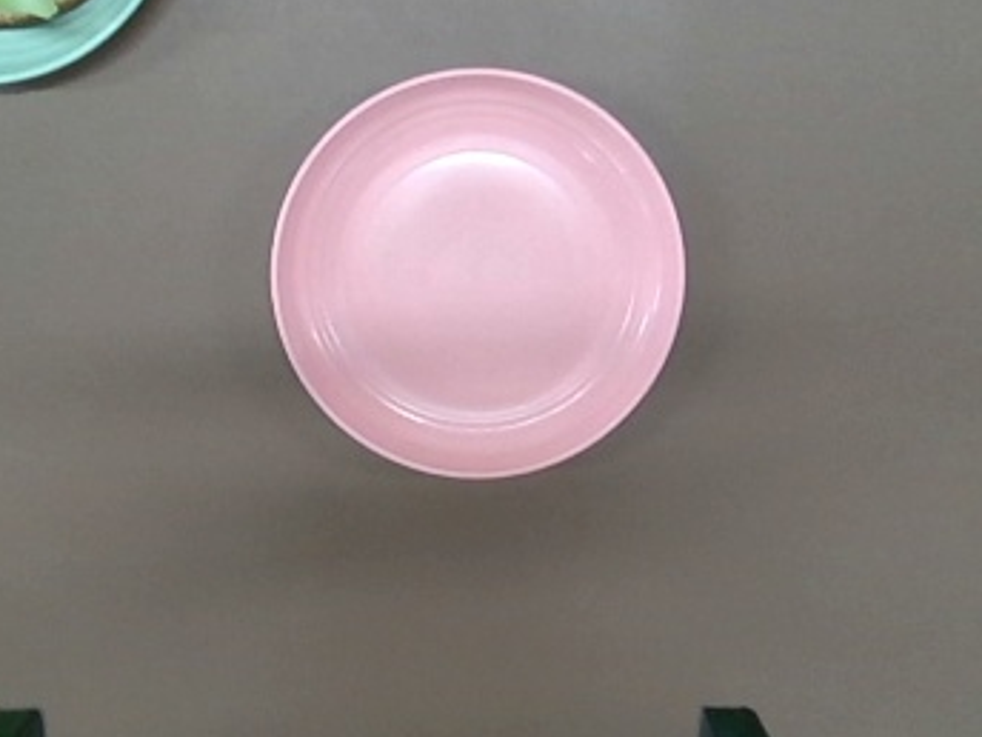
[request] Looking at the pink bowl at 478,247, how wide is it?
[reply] 19.7 cm
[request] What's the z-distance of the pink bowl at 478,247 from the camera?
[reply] 54.7 cm
